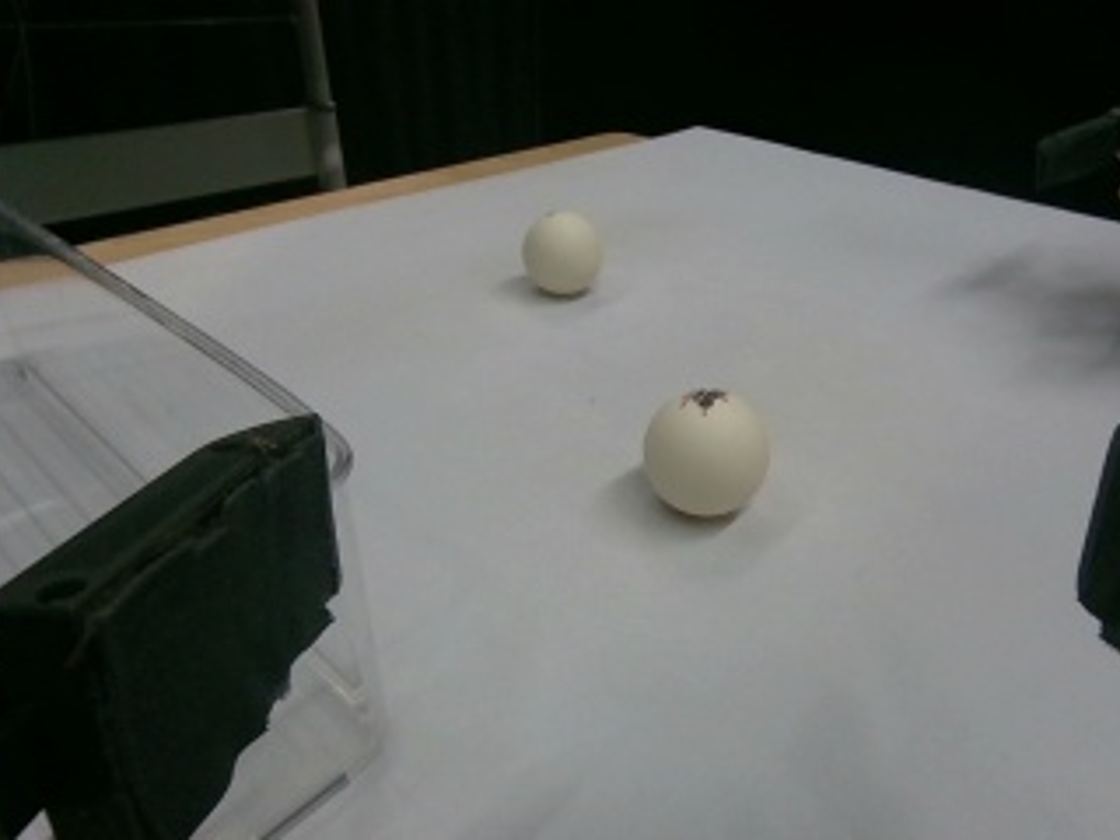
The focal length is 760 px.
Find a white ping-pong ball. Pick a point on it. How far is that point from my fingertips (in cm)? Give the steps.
Where the fingertips would meet: at (706, 464), depth ≈ 11.2 cm
White ping-pong ball: at (705, 442), depth ≈ 22.6 cm
Ahead = object depth − fingertip depth = 22.6 − 11.2 = 11.4 cm
Right of the fingertips ≈ 1.1 cm
Down from the fingertips ≈ 0.0 cm
Distance = √(ahead² + right² + down²) = √(11.4² + 1.1² + 0.0²) = 11.5 cm
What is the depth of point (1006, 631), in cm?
21.3
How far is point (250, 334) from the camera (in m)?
0.330
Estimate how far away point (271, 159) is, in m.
1.707
